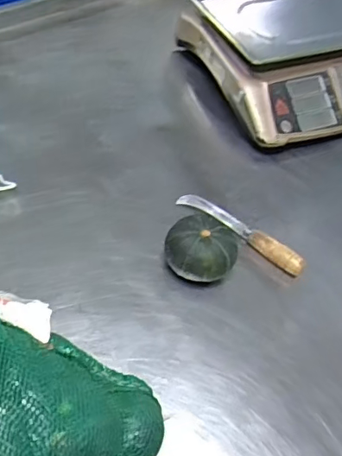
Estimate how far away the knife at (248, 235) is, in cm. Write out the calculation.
Opposite edges: (183, 195), (302, 269)
Real size across the line of sight: about 20.2 cm
Size in the image = sqrt((302 - 183)^2 + (269 - 195)^2) = 140 px
Focal length: about 510 px
Depth = focal length * real size / size in the image = 510 * 20.2 / 140 = 73.6 cm
